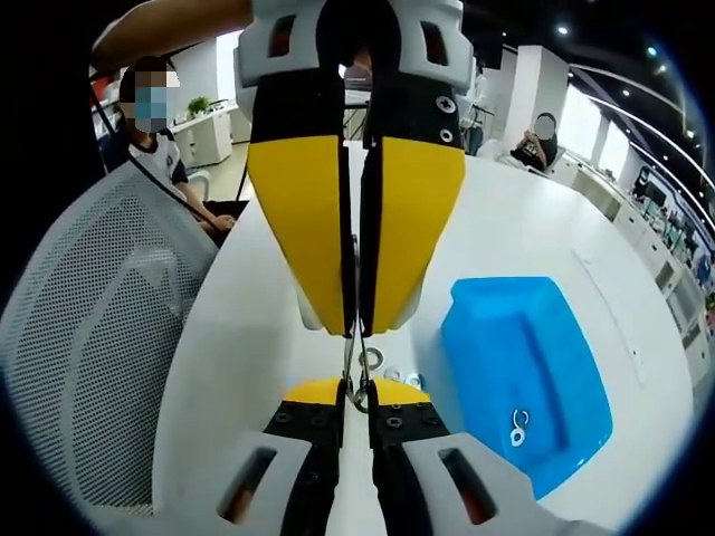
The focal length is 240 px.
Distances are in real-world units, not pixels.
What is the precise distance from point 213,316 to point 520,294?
0.28 metres

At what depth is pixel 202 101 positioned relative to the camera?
83.54 inches

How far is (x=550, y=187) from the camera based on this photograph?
569 mm

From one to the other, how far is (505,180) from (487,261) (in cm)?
40.4

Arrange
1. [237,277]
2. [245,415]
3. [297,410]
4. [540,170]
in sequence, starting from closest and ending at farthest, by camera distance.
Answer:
[297,410], [245,415], [237,277], [540,170]

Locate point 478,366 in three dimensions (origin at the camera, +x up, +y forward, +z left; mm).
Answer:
(-59, 125, -74)

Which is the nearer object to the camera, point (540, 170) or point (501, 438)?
point (501, 438)

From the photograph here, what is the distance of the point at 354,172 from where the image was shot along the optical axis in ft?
1.37

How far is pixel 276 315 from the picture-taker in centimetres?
19.5

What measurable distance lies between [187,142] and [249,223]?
347.3 centimetres

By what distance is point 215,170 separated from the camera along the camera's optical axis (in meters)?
2.34

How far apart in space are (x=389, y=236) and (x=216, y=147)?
3.40 meters

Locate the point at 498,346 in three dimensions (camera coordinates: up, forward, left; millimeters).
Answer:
(-67, 179, -125)

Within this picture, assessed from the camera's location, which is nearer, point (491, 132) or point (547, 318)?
point (547, 318)

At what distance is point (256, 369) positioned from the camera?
0.16m

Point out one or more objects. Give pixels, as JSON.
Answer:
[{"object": "tweezers", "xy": [348, 360]}]

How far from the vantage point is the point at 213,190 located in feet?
6.33

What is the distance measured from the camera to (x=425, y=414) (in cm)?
7.1
